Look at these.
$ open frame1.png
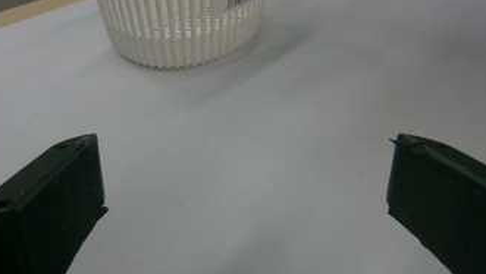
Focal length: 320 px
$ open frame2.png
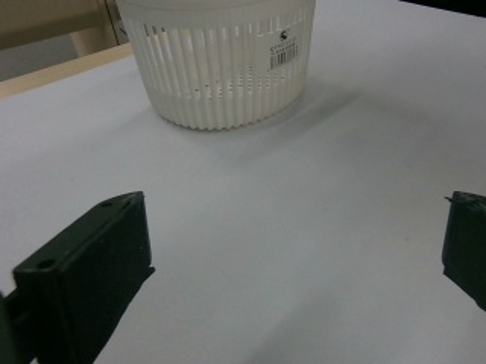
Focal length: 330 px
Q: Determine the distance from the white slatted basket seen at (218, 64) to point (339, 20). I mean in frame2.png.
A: Best guess: 0.332 metres.
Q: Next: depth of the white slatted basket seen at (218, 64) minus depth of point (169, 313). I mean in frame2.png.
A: The white slatted basket seen at (218, 64) is 0.069 metres farther back.
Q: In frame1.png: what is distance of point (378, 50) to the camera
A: 0.299 metres or so.
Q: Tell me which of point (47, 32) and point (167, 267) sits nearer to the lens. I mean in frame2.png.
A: That's point (167, 267).
